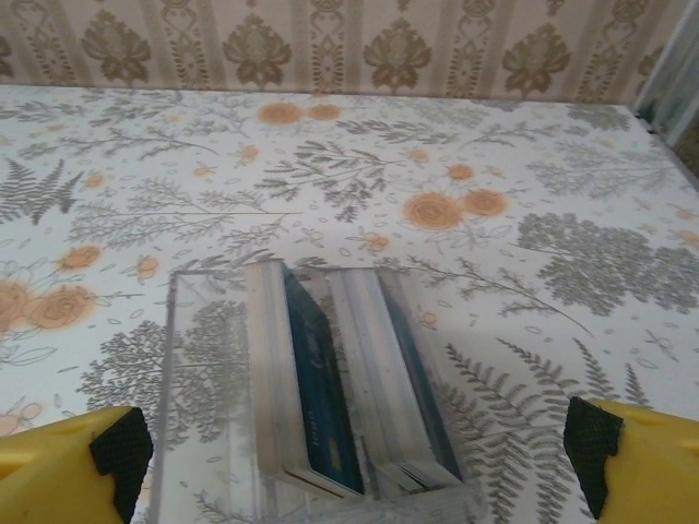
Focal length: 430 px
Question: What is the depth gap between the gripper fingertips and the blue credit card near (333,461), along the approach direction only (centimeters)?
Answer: 3.3 centimeters

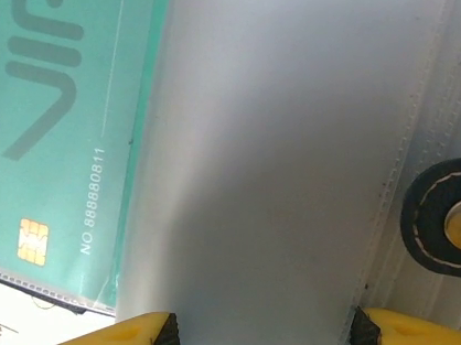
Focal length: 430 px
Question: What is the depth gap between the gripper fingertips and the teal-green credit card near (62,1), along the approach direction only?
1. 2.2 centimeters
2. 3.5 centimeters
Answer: 2.

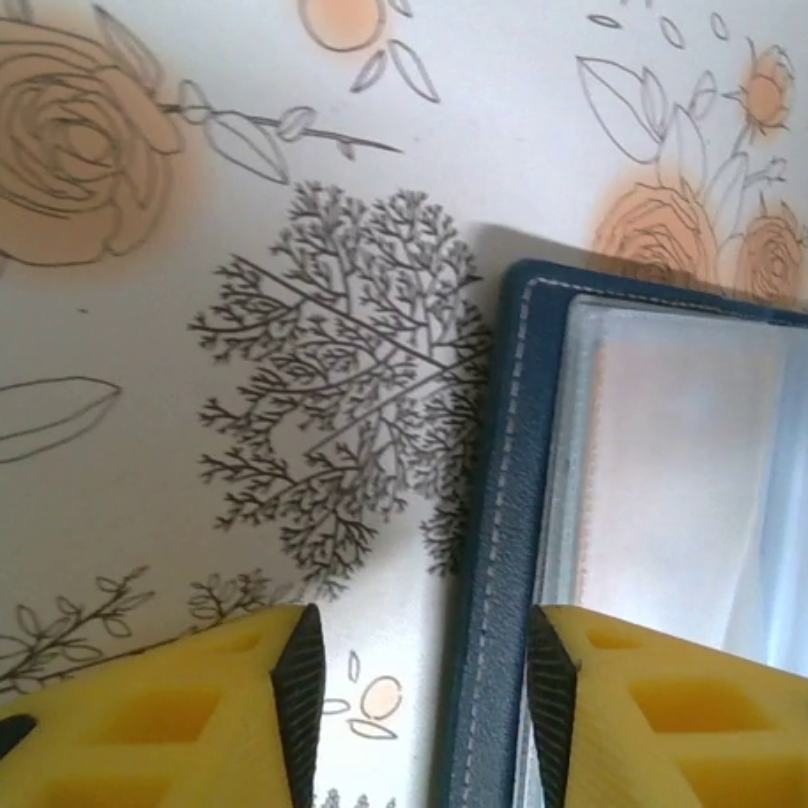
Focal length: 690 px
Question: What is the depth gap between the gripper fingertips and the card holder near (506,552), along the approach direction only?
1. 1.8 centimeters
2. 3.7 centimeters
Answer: 1.

